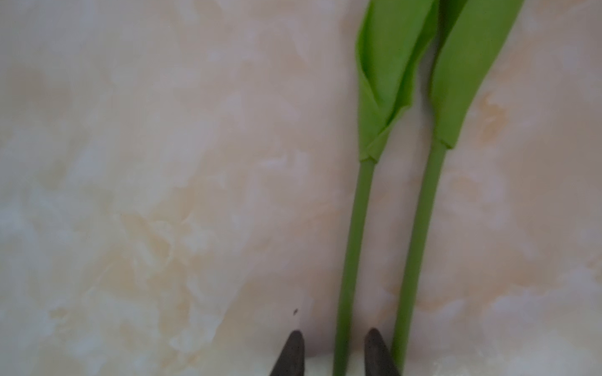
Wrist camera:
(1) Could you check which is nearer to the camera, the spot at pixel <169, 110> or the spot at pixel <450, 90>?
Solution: The spot at pixel <450, 90>.
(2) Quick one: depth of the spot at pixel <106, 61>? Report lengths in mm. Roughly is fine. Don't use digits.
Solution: One hundred nine millimetres.
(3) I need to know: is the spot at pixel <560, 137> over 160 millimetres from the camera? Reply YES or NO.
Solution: NO.
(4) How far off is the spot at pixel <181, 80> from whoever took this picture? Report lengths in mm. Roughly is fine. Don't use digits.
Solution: One hundred four millimetres.
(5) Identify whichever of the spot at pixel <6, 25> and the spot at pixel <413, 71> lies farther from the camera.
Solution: The spot at pixel <6, 25>.
